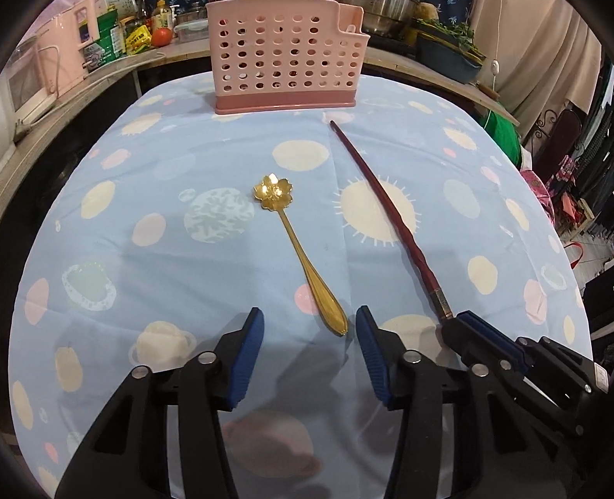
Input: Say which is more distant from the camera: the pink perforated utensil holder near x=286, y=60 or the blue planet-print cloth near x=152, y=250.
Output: The pink perforated utensil holder is the farther one.
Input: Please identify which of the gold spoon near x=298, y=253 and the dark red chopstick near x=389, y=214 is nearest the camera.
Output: It looks like the gold spoon is nearer.
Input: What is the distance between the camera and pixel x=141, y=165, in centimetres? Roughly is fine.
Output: I'd estimate 19 centimetres.
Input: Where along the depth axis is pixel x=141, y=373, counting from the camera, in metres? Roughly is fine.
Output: Estimated at 0.06 metres.
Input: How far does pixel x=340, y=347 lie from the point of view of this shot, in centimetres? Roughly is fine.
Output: That's 12 centimetres.
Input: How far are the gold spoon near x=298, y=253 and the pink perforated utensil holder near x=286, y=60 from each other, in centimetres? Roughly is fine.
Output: About 22 centimetres, straight-line.
